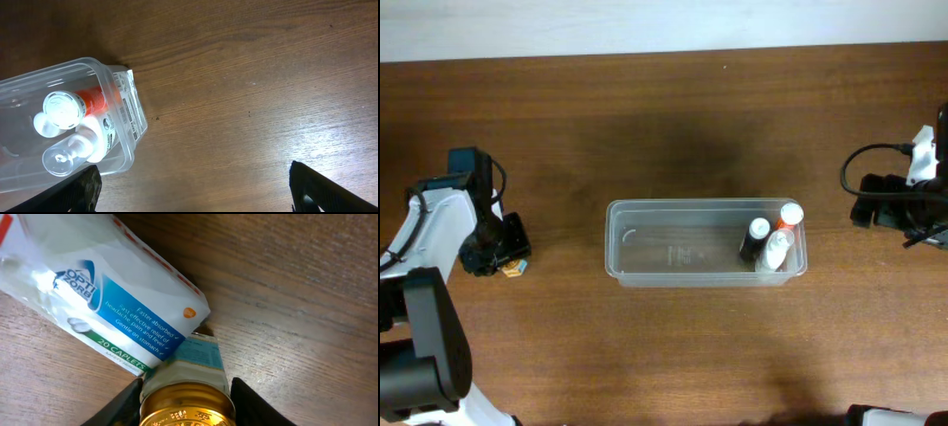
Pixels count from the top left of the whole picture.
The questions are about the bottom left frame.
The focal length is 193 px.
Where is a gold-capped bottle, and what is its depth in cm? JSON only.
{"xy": [186, 402], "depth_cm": 6.8}
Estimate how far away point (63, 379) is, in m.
0.127
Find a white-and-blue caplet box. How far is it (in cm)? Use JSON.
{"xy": [100, 290], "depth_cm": 6.9}
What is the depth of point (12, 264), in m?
0.063
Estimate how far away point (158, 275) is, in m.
0.072
